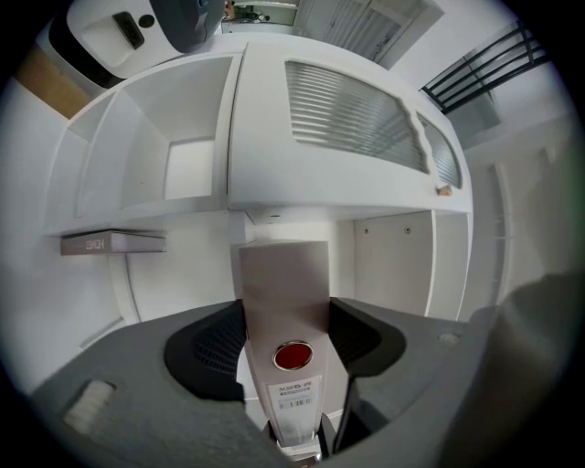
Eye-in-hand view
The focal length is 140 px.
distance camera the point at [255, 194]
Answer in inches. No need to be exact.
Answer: 4
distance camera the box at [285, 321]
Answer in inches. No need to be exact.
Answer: 3
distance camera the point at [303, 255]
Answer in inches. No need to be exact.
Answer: 3
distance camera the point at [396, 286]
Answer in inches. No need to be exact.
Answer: 11
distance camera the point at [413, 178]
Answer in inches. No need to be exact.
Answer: 6
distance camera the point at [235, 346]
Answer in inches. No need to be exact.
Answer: 3
